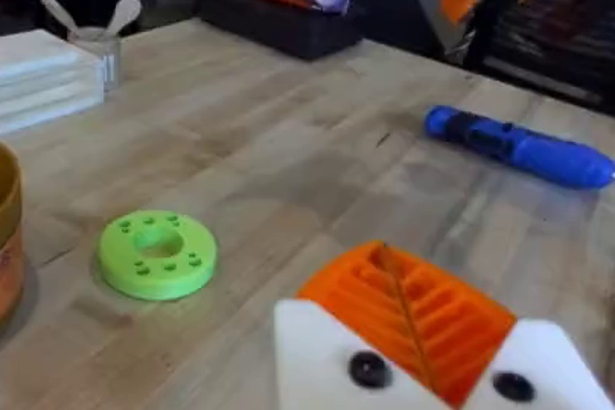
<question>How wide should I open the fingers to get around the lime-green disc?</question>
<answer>3.4 in</answer>
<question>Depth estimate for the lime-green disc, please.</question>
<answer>17.1 in</answer>
